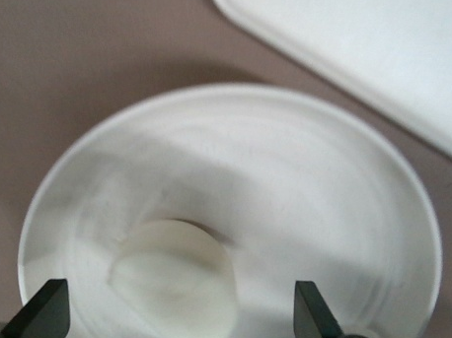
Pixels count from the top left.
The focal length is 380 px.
If I want the fingers aimed exactly at the plate @ 304,193, how do I shift them without going forward? Use a full sentence.
=> To aim the arm at the plate @ 304,193, jog it 62 millimeters right and 41 millimeters up.
how far is the plate @ 304,193 in front of gripper along the direction its pointing
Use a full sentence.
=> Along the tool axis, the plate @ 304,193 sits beyond the tool tip by 40 millimeters.
